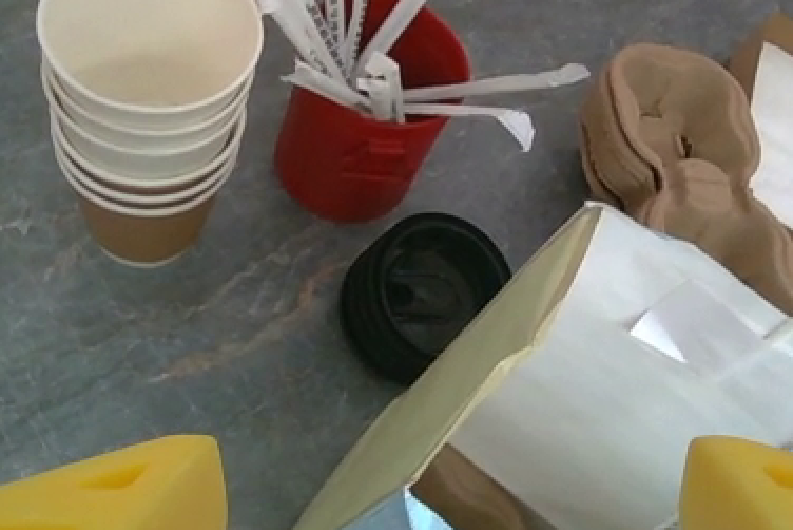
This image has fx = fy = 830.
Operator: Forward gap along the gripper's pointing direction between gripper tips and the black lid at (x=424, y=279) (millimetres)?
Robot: 330 mm
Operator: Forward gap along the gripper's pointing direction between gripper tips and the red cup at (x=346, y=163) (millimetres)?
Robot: 345 mm
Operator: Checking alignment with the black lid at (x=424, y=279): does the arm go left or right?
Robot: Left
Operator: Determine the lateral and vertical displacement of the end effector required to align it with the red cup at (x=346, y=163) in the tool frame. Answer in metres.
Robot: Left by 0.059 m, down by 0.127 m
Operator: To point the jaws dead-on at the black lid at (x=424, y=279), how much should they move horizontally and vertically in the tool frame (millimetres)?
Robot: Left by 16 mm, down by 193 mm
